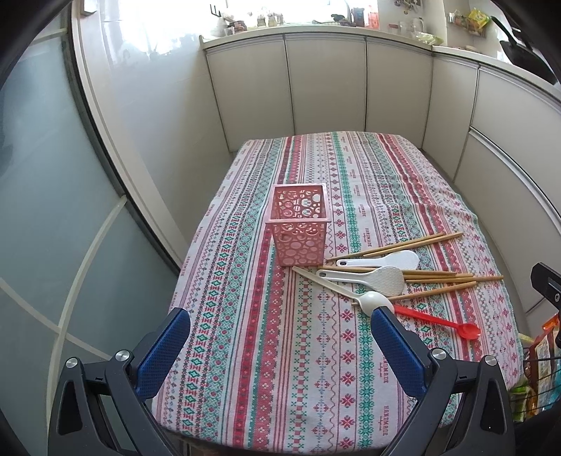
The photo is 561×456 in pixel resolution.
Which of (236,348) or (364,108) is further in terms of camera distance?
(364,108)

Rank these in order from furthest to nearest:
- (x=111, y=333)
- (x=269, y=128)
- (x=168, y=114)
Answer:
(x=269, y=128), (x=168, y=114), (x=111, y=333)

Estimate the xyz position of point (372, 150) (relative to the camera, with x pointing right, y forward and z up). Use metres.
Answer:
(0.276, 0.571, 0.291)

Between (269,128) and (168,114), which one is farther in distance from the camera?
(269,128)

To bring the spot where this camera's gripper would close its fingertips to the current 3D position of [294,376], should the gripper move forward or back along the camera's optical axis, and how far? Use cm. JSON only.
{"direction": "forward", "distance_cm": 9.9}

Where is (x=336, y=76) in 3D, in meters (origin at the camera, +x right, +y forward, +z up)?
(0.276, 0.826, 0.858)

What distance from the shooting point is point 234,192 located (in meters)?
0.491

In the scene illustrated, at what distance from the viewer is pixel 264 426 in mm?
188

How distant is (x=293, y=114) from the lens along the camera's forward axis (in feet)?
3.342

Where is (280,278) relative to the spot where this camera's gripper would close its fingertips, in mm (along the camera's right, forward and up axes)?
(-2, 192, -15)

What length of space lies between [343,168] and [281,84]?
752 millimetres

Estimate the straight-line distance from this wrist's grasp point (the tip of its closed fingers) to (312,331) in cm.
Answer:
16.1

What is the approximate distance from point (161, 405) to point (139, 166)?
41.2 centimetres

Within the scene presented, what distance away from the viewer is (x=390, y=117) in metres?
0.959

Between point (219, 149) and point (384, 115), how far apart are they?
947 mm

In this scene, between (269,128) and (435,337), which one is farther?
(269,128)

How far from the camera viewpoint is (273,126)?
1.080 m

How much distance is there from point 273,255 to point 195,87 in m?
0.893

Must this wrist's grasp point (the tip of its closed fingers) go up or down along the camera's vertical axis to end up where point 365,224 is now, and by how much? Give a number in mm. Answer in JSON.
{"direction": "up", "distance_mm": 74}

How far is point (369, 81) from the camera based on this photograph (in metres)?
0.817

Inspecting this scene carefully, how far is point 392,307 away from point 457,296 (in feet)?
0.435

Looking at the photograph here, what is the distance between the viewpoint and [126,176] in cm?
29.9

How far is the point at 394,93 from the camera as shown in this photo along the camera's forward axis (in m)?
0.836

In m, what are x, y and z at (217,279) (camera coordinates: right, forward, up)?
(-0.103, 0.332, -0.054)

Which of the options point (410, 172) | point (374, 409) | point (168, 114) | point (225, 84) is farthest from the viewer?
point (225, 84)

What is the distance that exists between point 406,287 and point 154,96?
82.4cm

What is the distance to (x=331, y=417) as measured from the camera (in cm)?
18.8
